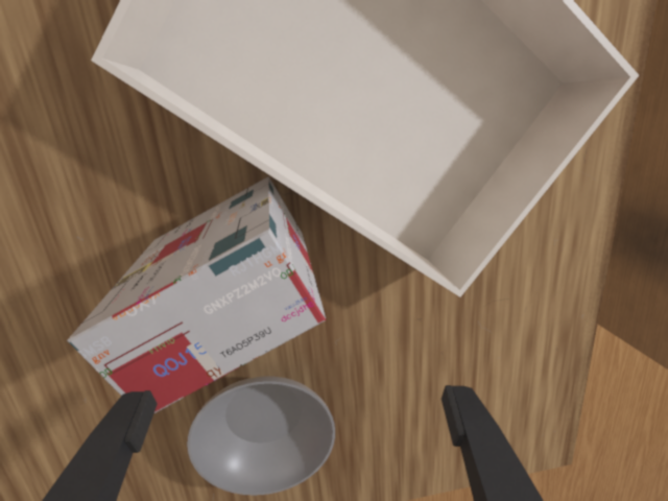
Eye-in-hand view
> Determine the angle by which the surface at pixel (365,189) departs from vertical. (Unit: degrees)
90
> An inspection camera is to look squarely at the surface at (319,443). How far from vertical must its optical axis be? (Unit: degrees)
58
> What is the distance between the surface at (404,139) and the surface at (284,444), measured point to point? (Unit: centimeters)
24.4
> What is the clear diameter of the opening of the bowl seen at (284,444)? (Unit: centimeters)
9.7
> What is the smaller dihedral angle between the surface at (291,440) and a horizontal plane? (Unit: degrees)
39
